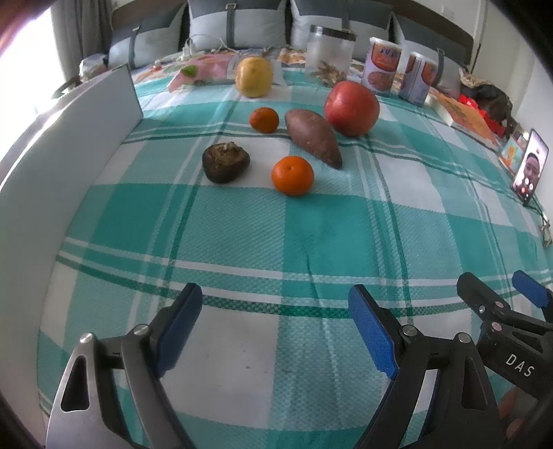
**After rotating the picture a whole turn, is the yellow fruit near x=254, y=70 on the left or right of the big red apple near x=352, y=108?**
Left

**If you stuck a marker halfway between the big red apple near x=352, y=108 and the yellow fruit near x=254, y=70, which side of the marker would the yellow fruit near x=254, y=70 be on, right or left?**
Left

